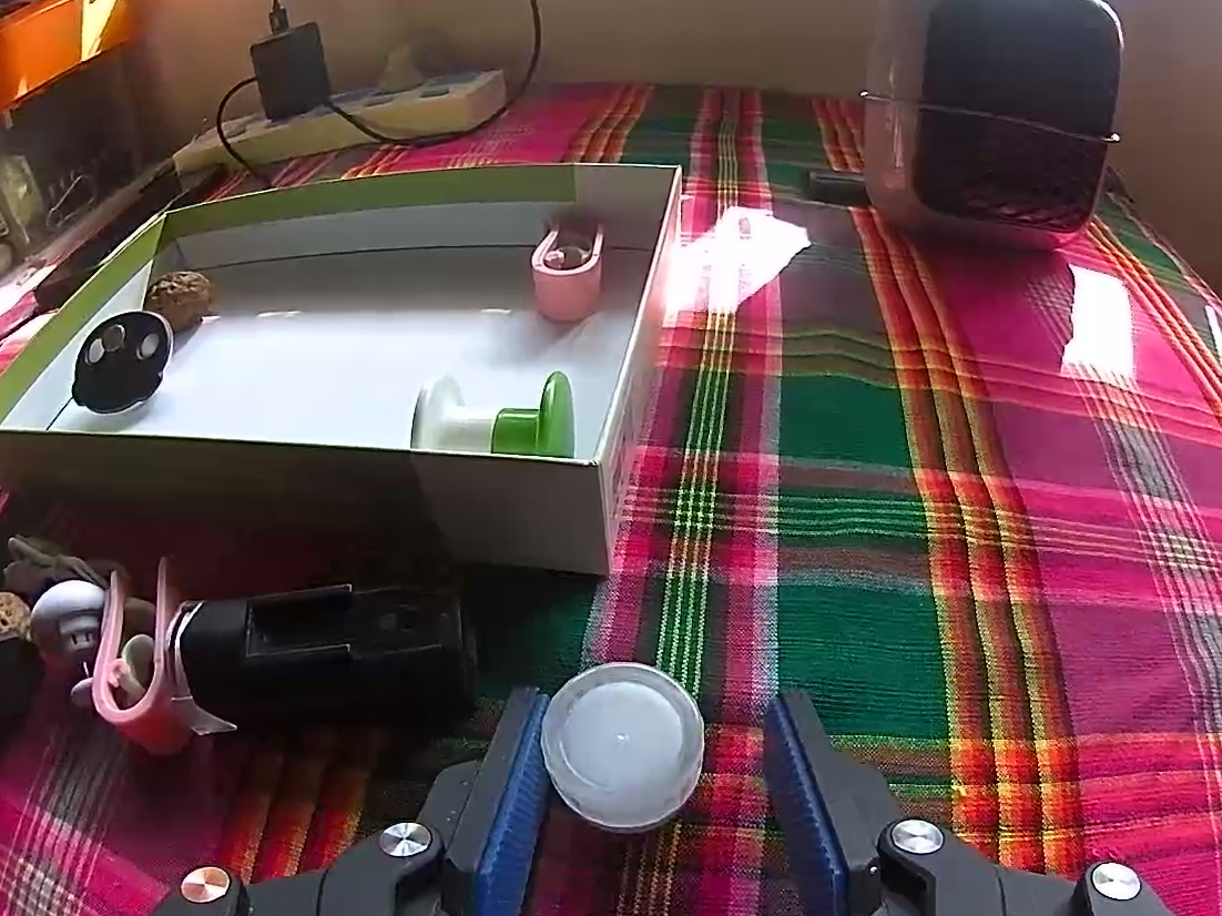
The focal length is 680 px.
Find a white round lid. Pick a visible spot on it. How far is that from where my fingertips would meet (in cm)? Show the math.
Where the fingertips would meet: at (657, 725), depth ≈ 12.9 cm
White round lid: at (622, 736), depth ≈ 10.8 cm
Forward = object depth - fingertip depth = 10.8 - 12.9 = -2.1 cm
Right of the fingertips ≈ -0.6 cm
Down from the fingertips ≈ -0.4 cm
Distance = sqrt(forward^2 + right^2 + down^2) = sqrt((-2.1)^2 + (-0.6)^2 + (-0.4)^2) = 2.2 cm
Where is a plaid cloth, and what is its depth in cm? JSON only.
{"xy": [1059, 561], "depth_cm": 15.1}
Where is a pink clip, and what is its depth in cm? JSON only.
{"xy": [567, 292], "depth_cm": 20.0}
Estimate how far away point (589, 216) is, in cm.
22.2
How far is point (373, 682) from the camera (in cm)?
11.5
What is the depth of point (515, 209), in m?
0.23
